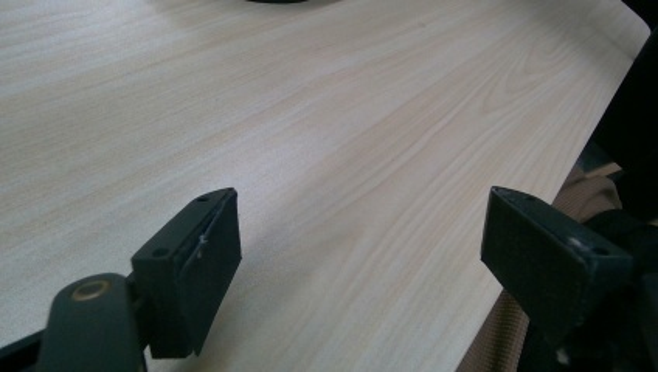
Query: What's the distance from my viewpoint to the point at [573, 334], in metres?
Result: It's 0.069 m away.
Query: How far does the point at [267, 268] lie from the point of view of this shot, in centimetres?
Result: Somewhere near 13.3 cm.
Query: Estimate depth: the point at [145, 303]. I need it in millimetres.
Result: 62 mm, roughly.
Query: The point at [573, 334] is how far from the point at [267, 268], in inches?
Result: Straight line: 3.9 in.
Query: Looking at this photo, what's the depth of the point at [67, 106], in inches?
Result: About 5.3 in.
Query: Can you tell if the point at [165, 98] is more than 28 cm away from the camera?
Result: No
